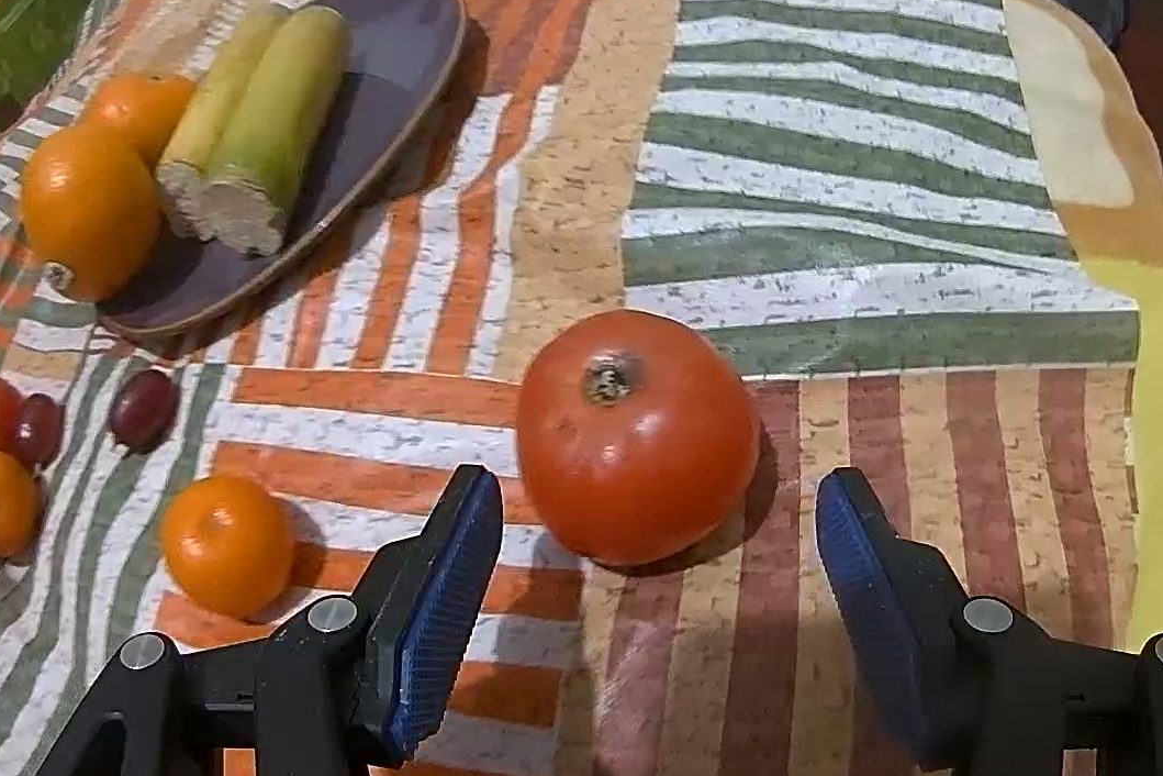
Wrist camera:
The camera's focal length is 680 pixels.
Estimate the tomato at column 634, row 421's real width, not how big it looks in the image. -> About 44 millimeters
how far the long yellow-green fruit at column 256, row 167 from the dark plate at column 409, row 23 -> About 96 millimeters
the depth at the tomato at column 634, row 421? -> About 115 millimeters
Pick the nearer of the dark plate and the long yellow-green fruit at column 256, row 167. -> The long yellow-green fruit
